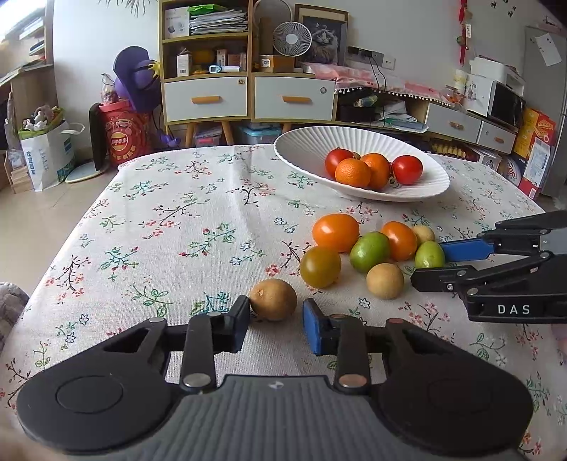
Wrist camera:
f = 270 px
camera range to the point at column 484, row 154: 48.8 inches
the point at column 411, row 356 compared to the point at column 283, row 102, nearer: The point at column 411, row 356
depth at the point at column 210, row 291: 6.9 inches
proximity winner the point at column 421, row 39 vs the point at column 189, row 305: The point at column 189, row 305
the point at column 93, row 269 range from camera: 7.2 inches
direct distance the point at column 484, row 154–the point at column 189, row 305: 73.8 inches
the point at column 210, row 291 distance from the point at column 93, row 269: 4.3 inches
